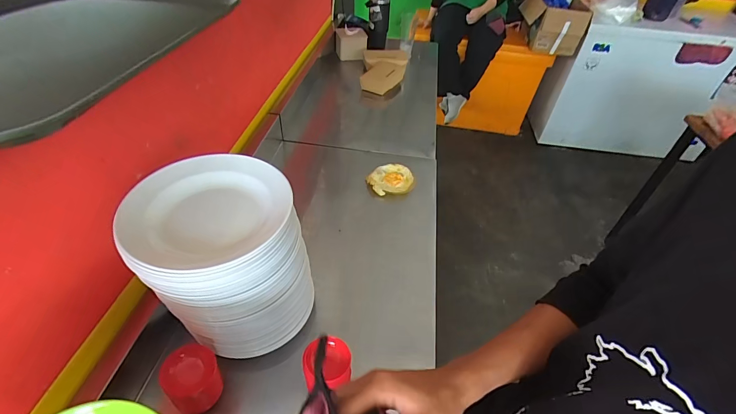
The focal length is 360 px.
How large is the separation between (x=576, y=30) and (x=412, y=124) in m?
1.58

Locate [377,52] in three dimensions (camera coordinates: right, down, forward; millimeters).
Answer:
(43, -680, 1571)

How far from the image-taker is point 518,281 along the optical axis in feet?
6.05

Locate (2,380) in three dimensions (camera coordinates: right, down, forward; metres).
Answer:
(-0.414, 0.197, 0.406)

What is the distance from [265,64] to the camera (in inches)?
46.12

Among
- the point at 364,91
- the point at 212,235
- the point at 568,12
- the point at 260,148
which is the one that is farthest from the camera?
the point at 568,12

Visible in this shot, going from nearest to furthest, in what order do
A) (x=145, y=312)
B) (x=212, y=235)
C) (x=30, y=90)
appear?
(x=212, y=235)
(x=145, y=312)
(x=30, y=90)

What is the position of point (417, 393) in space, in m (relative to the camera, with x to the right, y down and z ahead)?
(0.043, 0.160, 0.308)

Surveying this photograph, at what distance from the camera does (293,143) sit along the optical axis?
112.8cm

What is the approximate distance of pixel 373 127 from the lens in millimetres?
1530

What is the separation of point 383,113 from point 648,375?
1368 millimetres

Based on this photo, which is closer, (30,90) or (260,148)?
(30,90)

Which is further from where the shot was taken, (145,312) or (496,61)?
(496,61)

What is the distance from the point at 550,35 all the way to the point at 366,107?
5.459 ft

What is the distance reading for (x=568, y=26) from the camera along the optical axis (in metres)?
2.29

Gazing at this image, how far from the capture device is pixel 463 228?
206.9 centimetres

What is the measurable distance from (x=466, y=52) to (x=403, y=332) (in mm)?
2193

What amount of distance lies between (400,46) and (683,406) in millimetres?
1668

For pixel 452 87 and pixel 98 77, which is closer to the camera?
pixel 98 77

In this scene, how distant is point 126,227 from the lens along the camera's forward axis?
0.44 metres

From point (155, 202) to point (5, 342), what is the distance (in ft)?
0.72

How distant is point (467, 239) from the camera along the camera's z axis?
2.02 m

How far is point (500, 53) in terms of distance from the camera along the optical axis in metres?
2.42
